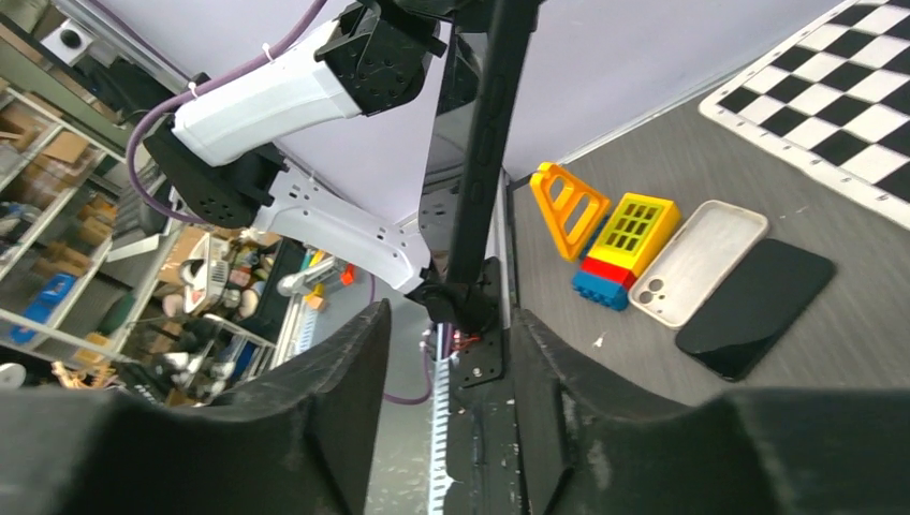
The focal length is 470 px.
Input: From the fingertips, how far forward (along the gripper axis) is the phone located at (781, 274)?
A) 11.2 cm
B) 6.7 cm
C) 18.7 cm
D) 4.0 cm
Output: C)
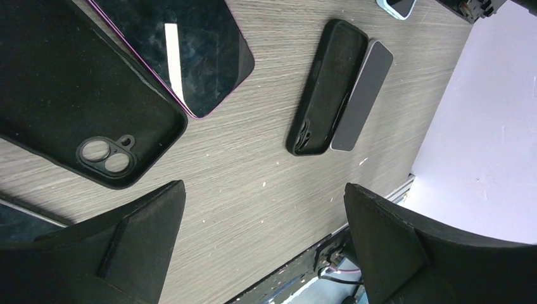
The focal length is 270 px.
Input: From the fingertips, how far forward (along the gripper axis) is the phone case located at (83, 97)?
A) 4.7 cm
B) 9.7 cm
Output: A)
